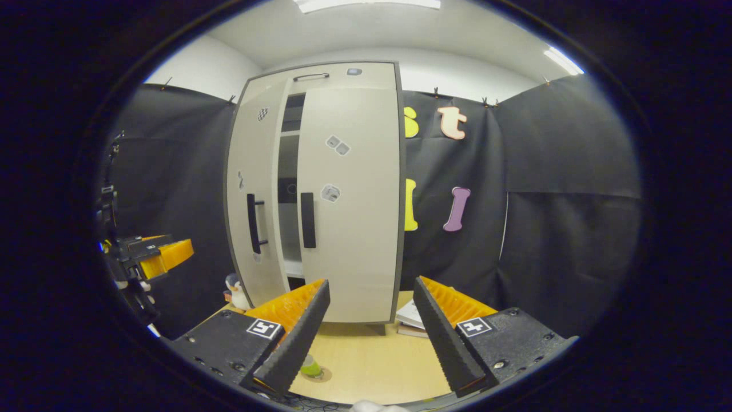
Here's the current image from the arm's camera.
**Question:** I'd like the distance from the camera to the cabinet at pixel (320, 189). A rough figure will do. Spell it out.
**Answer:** Four hundred thirty-five millimetres.

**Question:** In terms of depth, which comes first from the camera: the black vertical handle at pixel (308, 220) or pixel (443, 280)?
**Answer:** The black vertical handle at pixel (308, 220).

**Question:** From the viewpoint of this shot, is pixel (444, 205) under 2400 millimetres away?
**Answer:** Yep.

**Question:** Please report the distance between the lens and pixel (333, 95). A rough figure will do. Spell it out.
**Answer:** Four hundred nine millimetres.

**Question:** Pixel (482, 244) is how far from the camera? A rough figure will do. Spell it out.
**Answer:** Nine hundred fifty-six millimetres.

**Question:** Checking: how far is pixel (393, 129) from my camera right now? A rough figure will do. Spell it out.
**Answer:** Four hundred nineteen millimetres.

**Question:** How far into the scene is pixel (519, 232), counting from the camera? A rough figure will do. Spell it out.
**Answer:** Seven hundred seventy-nine millimetres.

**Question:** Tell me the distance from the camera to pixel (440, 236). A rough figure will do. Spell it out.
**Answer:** Nine hundred eighty-eight millimetres.

